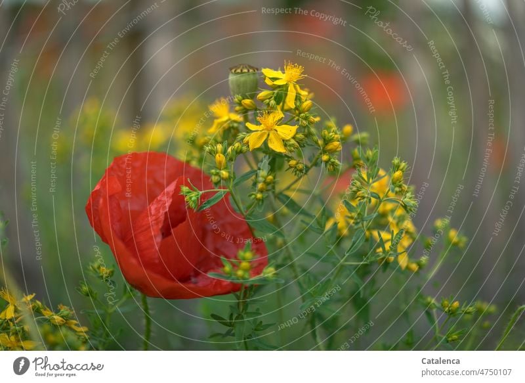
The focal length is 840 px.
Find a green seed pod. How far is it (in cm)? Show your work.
Position in the image: (243, 81)
Opposite edges: (241, 64), (245, 98)
Size in pixels = √((245 - 241)² + (98 - 64)²) = 34 px
True size ≈ 1.4 cm
Depth = focal length · true size / size in pixels = 840 · 1.4 / 34 = 34.6 cm
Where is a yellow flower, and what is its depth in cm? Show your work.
Position in the image: (270, 131)
Opposite edges: (246, 136), (296, 128)
Size in pixels = √((296 - 246)² + (136 - 128)²) = 51 px
True size ≈ 2.0 cm
Depth = focal length · true size / size in pixels = 840 · 2.0 / 51 = 32.9 cm
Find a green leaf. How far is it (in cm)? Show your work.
Position in the image: (293, 205)
Opposite edges: (277, 194), (312, 217)
Size in pixels = √((312 - 277)² + (217 - 194)²) = 42 px
True size ≈ 1.7 cm
Depth = focal length · true size / size in pixels = 840 · 1.7 / 42 = 34.0 cm
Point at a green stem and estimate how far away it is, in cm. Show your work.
Position in the image: (146, 322)
Opposite edges: (145, 294), (147, 349)
Size in pixels = √((147 - 145)² + (349 - 294)²) = 55 px
True size ≈ 2.2 cm
Depth = focal length · true size / size in pixels = 840 · 2.2 / 55 = 33.6 cm
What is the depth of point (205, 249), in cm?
34.5
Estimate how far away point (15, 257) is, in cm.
48.2
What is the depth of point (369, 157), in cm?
34.5
